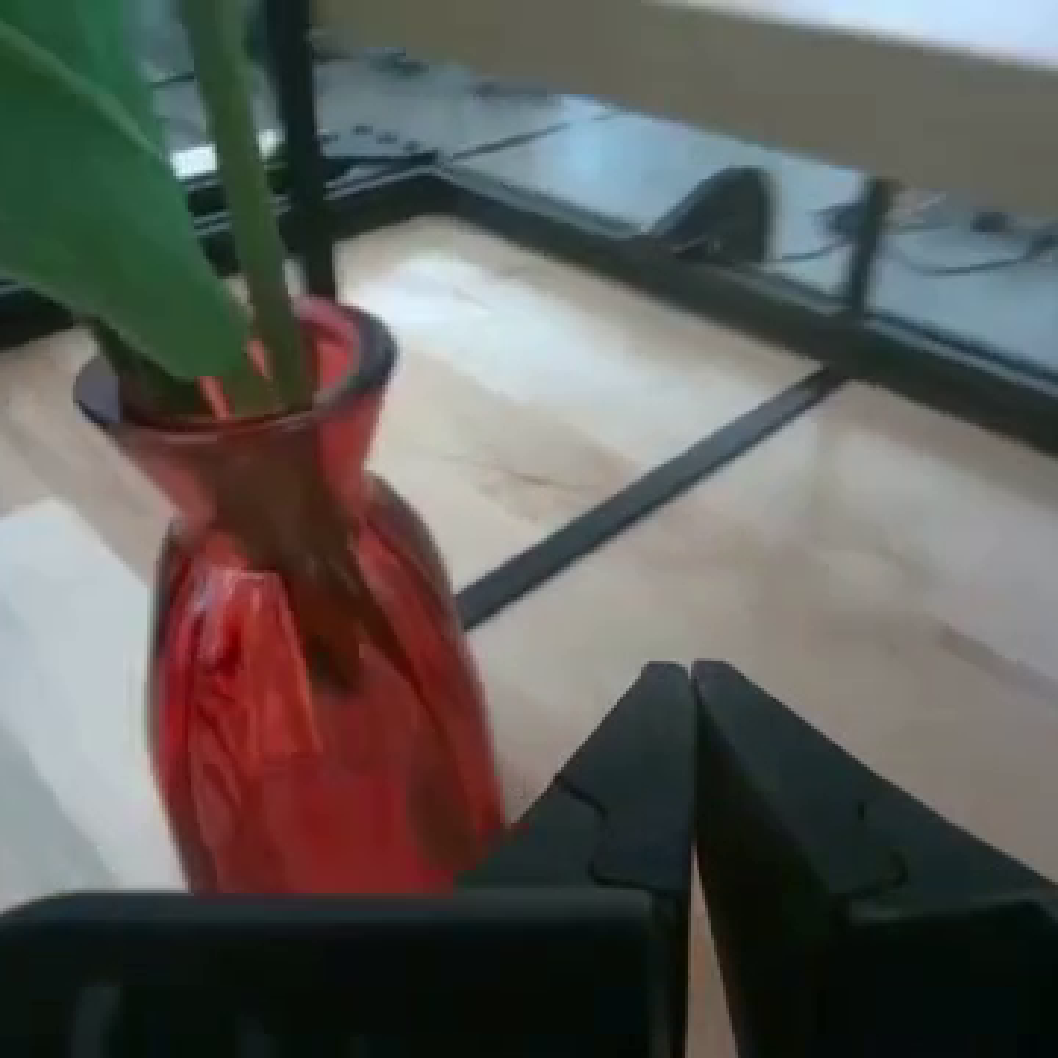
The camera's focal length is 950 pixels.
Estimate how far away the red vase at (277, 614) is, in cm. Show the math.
True size ≈ 4.1 cm
Edges: (154, 640), (445, 579)
Size in pixels = √((445 - 154)² + (640 - 579)²) = 297 px
Depth = focal length · true size / size in pixels = 950 · 4.1 / 297 = 13.1 cm
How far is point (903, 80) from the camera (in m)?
0.085
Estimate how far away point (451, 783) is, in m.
0.148
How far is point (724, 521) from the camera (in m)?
0.273
